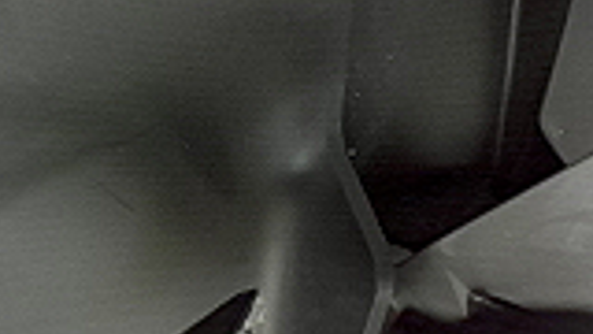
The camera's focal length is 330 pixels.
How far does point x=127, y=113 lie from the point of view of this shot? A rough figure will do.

Looks like 0.12 metres.

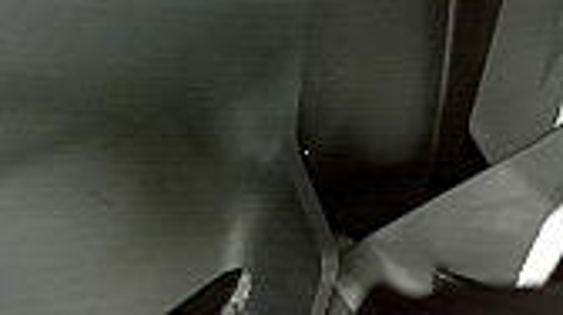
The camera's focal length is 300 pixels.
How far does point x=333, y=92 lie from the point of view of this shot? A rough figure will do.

Looks like 0.22 metres.

